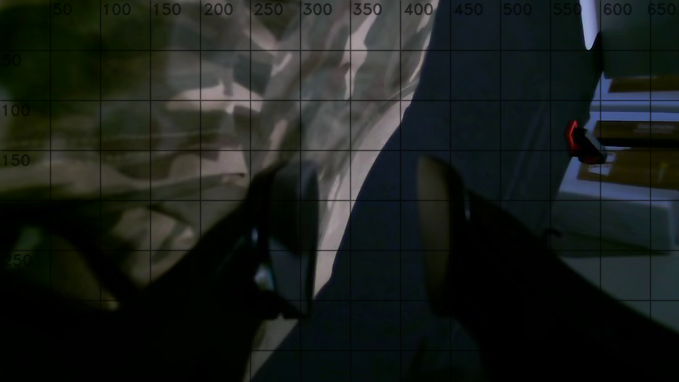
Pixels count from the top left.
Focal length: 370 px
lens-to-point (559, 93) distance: 44.5cm.
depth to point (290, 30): 18.8cm.
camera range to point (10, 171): 12.6cm.
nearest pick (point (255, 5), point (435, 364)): Point (255, 5).
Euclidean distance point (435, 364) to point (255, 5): 31.4cm.
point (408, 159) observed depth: 27.3cm.
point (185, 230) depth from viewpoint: 16.6cm.
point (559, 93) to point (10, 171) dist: 51.2cm.
